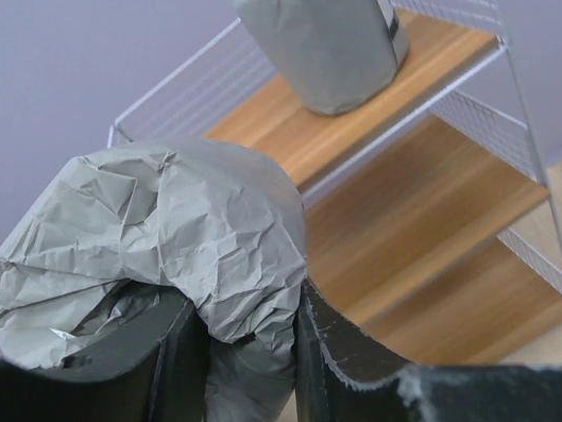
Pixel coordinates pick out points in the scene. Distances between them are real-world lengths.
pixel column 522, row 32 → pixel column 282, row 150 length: 16 inches
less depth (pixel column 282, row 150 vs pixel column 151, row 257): Pixel column 151, row 257
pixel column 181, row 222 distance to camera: 5 inches
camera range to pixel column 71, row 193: 5 inches
